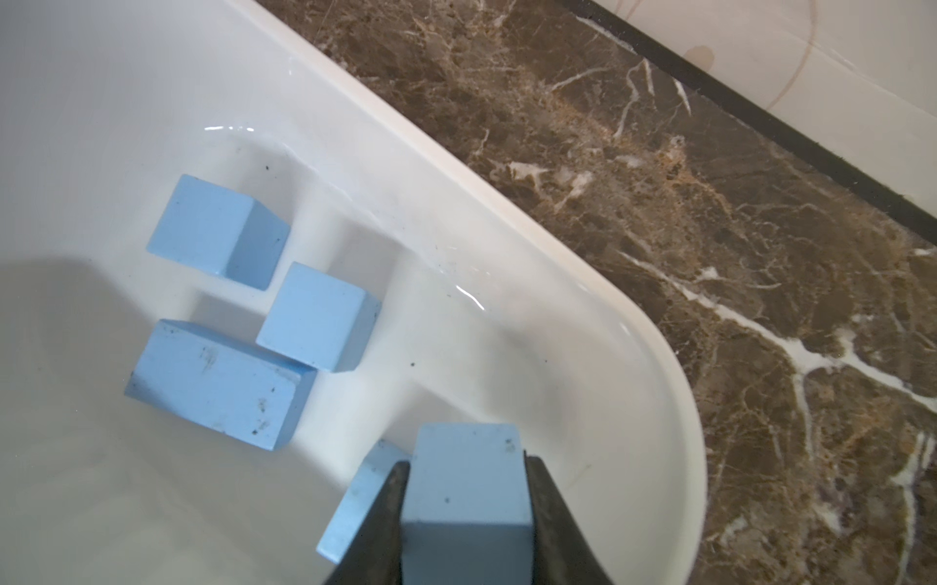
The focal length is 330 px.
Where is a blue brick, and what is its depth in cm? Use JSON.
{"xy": [466, 515], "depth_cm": 7.5}
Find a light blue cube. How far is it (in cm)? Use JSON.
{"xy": [219, 232], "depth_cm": 12.1}
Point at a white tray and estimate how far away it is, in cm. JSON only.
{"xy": [144, 92], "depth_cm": 15.6}
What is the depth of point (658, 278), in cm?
16.3
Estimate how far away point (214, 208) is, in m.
0.12
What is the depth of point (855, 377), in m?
0.16
